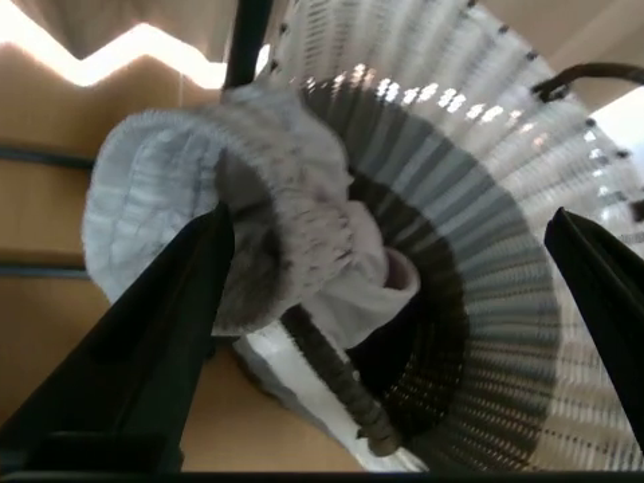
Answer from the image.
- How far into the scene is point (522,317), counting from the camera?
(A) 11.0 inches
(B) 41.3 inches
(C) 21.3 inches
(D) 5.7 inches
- (C)
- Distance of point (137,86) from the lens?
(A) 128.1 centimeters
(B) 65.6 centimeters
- (B)
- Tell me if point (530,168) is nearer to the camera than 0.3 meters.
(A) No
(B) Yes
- (A)
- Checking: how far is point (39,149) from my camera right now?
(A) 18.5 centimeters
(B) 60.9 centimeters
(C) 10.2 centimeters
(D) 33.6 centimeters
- (B)
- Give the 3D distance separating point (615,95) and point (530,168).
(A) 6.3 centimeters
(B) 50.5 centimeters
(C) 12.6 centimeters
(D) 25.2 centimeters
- (B)
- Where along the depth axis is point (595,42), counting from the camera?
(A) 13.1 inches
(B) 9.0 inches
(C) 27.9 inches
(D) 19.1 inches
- (C)
